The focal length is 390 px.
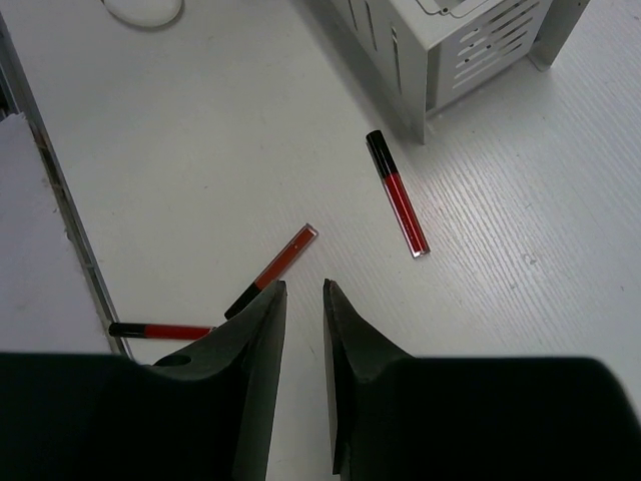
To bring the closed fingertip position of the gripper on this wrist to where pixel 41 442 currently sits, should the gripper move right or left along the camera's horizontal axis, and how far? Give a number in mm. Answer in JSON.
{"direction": "left", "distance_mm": 17}

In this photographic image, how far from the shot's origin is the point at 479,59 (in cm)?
24.3

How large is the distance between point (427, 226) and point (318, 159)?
0.343 ft

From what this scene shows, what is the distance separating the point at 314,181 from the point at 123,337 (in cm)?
22.5

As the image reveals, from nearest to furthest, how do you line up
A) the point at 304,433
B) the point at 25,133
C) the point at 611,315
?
the point at 611,315
the point at 304,433
the point at 25,133

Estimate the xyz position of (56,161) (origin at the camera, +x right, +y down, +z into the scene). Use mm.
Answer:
(-274, -88, 402)

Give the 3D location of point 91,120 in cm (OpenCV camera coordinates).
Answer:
(-23.4, -12.8, 39.6)

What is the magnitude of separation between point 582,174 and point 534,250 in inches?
2.49

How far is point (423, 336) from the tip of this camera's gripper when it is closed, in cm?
17.4

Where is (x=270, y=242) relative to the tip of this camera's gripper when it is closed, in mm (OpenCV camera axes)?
(-36, -20, 183)

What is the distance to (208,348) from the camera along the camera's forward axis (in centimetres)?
8.4

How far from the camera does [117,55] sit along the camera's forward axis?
39.5 cm

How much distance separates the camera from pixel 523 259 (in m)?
0.282

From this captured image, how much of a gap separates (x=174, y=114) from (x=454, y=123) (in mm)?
253

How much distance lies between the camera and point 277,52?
1.143ft

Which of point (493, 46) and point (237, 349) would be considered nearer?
point (237, 349)

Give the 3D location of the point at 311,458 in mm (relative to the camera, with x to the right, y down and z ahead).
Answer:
(-7, 166, 305)

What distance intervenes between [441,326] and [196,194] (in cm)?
23.7

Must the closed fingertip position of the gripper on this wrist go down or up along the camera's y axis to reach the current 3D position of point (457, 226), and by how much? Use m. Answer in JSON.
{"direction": "up", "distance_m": 0.031}

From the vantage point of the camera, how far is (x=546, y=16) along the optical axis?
25.1 centimetres

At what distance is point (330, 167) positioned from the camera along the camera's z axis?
12.80 inches

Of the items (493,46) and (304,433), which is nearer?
(493,46)

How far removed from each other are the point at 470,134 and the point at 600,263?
5.08 inches

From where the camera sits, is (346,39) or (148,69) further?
(148,69)

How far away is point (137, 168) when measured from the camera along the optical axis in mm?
375

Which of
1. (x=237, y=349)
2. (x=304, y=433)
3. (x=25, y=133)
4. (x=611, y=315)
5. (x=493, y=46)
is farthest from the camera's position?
(x=25, y=133)

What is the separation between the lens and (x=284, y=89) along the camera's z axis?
343 mm
